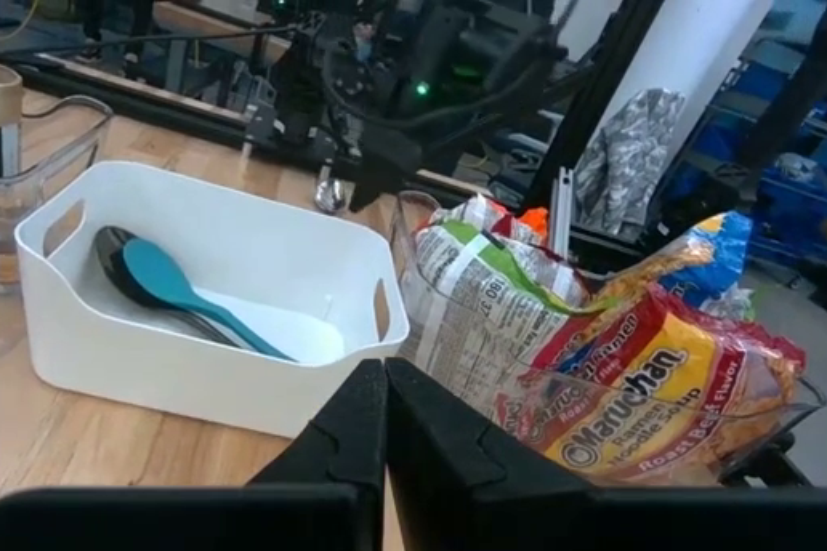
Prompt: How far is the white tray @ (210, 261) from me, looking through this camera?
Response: About 0.386 metres from the camera.

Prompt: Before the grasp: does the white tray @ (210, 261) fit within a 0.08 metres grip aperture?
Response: no

